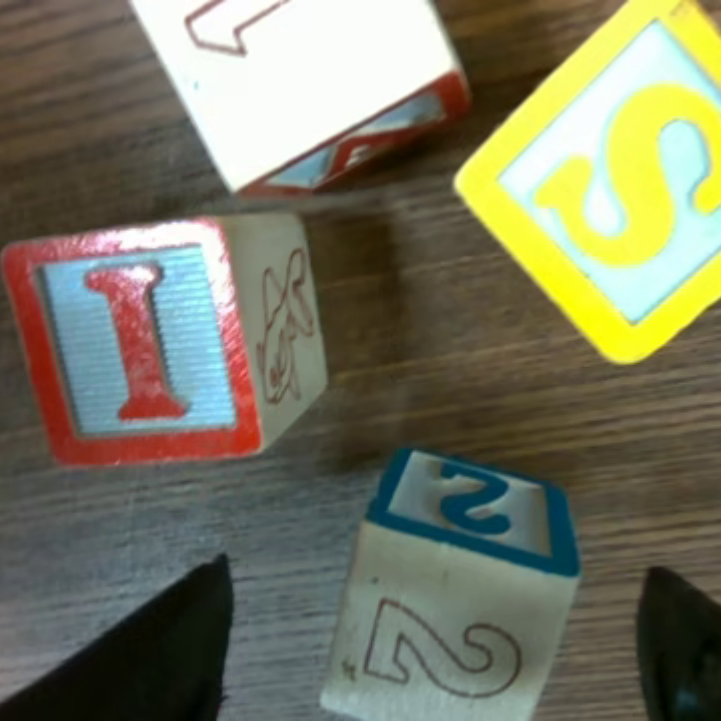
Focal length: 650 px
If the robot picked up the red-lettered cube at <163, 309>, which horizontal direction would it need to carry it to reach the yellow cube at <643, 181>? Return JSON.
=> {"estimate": "right"}
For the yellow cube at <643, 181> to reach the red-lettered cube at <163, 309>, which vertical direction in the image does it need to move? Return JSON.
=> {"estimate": "down"}
